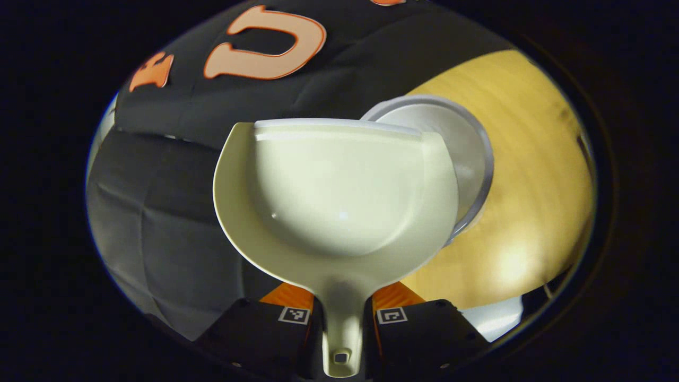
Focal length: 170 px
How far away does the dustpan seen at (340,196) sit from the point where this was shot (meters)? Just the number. 0.144
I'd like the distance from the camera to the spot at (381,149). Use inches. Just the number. 5.7
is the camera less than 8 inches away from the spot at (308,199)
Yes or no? yes
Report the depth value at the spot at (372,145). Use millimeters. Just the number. 144
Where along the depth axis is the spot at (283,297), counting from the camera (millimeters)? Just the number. 79
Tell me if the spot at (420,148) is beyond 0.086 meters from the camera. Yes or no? yes
